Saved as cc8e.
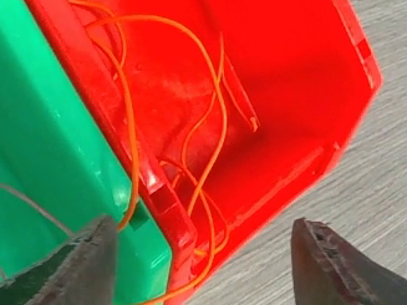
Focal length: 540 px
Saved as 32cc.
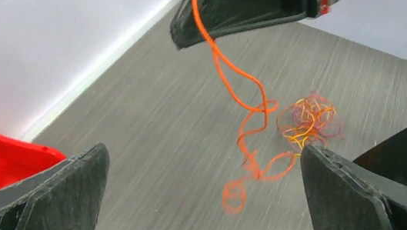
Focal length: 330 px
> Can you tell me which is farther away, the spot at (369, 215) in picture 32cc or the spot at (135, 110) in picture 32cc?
That would be the spot at (135, 110) in picture 32cc.
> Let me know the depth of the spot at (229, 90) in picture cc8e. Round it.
I'd say 0.29 m.
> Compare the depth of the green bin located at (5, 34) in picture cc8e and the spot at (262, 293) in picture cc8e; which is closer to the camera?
the green bin located at (5, 34) in picture cc8e
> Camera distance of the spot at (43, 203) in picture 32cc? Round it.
It's 0.09 m away.
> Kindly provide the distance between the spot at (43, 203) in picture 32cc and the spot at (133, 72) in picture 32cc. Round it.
Approximately 0.64 m.
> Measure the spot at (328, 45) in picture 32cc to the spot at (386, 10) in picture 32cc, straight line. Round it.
I get 0.15 m.
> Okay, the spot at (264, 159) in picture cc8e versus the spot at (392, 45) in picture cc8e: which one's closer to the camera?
Going with the spot at (264, 159) in picture cc8e.
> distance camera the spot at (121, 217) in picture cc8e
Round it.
Its depth is about 0.16 m.
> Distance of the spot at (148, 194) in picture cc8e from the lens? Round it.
0.16 m from the camera.
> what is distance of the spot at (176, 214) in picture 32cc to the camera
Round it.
Estimated at 0.53 m.
